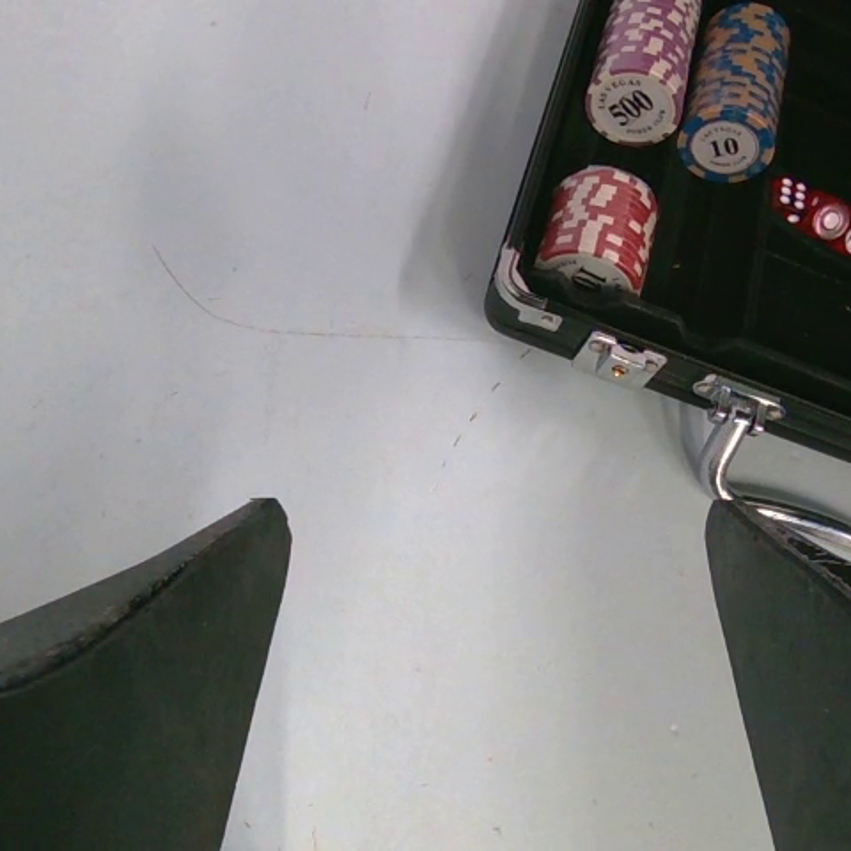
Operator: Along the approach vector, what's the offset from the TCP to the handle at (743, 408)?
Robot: Around 3.8 inches to go.
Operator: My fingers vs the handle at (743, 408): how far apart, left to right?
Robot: Should be 3.5 inches right.
